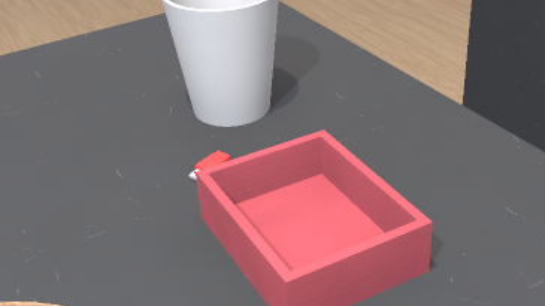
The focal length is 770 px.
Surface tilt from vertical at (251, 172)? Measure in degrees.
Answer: 0
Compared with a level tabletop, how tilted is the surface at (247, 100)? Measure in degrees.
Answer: 82
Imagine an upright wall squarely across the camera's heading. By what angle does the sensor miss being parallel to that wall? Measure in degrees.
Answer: 33
